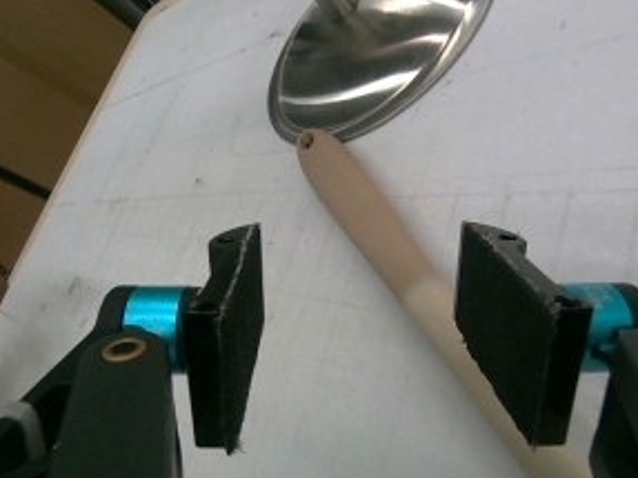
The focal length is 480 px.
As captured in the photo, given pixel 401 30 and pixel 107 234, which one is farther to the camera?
pixel 107 234

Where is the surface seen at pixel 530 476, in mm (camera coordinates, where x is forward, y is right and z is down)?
(126, 55, 62)

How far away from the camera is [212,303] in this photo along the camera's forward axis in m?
0.07

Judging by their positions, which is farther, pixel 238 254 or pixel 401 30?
pixel 401 30

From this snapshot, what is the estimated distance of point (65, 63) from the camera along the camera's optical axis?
179.5cm

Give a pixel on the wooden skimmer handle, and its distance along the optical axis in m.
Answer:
(396,270), 0.175 m

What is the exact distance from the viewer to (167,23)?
0.53 m

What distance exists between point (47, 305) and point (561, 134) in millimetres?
410

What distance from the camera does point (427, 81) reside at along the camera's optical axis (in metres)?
0.21

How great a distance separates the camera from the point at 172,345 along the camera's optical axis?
7.4cm

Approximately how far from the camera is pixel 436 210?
18.3 cm

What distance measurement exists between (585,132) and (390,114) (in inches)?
3.44

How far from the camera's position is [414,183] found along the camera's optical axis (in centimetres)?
19.6

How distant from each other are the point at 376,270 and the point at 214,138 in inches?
7.60

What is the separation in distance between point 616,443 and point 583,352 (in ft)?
0.04

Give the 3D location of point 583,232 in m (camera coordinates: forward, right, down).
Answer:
(0.144, 0.079, -0.002)

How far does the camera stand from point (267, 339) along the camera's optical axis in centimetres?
21.4

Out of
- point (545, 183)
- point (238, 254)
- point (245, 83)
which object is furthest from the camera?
point (245, 83)
